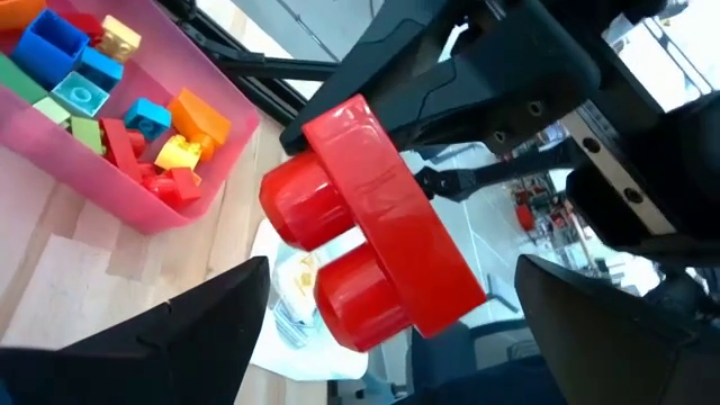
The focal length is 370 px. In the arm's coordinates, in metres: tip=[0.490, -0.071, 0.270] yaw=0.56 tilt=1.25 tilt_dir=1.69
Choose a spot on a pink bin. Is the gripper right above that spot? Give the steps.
Pink bin: at (169, 66)
Going straight down, the gripper lands at: (48, 394)
Error right in the image ~ -0.046 m, after correcting for the viewing angle (in raw pixels, the point is right of the landing spot)
Error up in the image ~ 0.323 m
Image right, in the arm's axes = (cos(yaw), sin(yaw)) = (cos(0.56), sin(0.56)) = (0.847, 0.531)
Image up, in the arm's axes = (-sin(yaw), cos(yaw)) = (-0.531, 0.847)
Move = error right * image right + error up * image up = -0.046 * (0.847, 0.531) + 0.323 * (-0.531, 0.847) = (-0.210, 0.249) m
Goal = tip + move = (0.490, -0.071) + (-0.210, 0.249) = (0.280, 0.178) m
Distance to move = sqrt((-0.210)**2 + 0.249**2) = 0.326 m
Lined up (within 0.02 m)? 0.326 >= 0.02, so no
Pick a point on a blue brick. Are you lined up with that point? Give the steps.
Blue brick: at (51, 45)
Going straight down, the gripper lands at: (48, 394)
Error right in the image ~ -0.121 m
Error up in the image ~ 0.214 m
Image right, in the arm's axes = (cos(yaw), sin(yaw)) = (cos(0.56), sin(0.56)) = (0.847, 0.531)
Image up, in the arm's axes = (-sin(yaw), cos(yaw)) = (-0.531, 0.847)
Move = error right * image right + error up * image up = -0.121 * (0.847, 0.531) + 0.214 * (-0.531, 0.847) = (-0.216, 0.117) m
Goal = tip + move = (0.490, -0.071) + (-0.216, 0.117) = (0.274, 0.046) m
Distance to move = sqrt((-0.216)**2 + 0.117**2) = 0.246 m
Lined up (within 0.02 m)? 0.246 >= 0.02, so no
